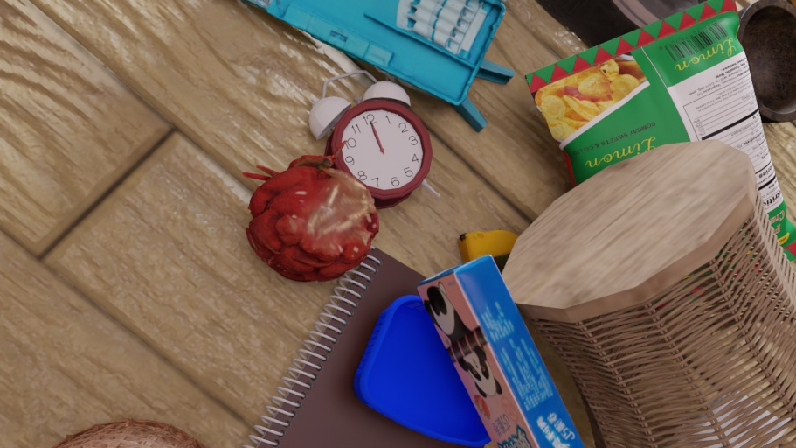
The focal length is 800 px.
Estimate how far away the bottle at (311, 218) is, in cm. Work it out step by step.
Edges: (246, 228), (378, 228)
Physical span ≈ 10.0 cm
Span in the image = 378 - 246 = 132 px
Distance from the camera = focal length * physical span / span in the image = 800 * 10.0 / 132 = 60.6 cm
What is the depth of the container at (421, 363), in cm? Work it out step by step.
Edges: (401, 296), (476, 447)
Physical span ≈ 13.1 cm
Span in the image = sqrt((476 - 401)^2 + (447 - 296)^2) = 169 px
Distance from the camera = focal length * physical span / span in the image = 800 * 13.1 / 169 = 62.0 cm
